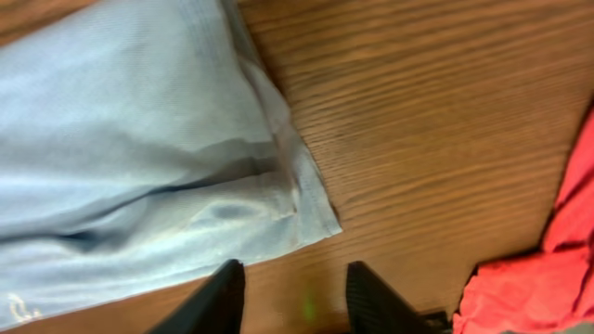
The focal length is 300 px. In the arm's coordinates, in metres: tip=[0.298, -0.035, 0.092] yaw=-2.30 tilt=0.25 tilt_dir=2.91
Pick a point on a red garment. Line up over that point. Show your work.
Red garment: at (529, 293)
Going straight down, the gripper lands at: (274, 124)
Offset right in the picture ≈ 0.250 m
Offset up in the picture ≈ -0.202 m
Picture right, in the arm's axes = (cos(yaw), sin(yaw)) = (cos(-2.30), sin(-2.30)) = (-0.666, -0.746)
Picture up, in the arm's axes = (-sin(yaw), cos(yaw)) = (0.746, -0.666)
Move = offset right * picture right + offset up * picture up = 0.250 * (-0.666, -0.746) + (-0.202) * (0.746, -0.666) = (-0.317, -0.052) m
New position = tip + move = (0.298, -0.035) + (-0.317, -0.052) = (-0.019, -0.087) m
Distance to move = sqrt((-0.317)^2 + (-0.052)^2) = 0.321 m
Already lined up (within 0.02 m)? 0.321 >= 0.02, so no
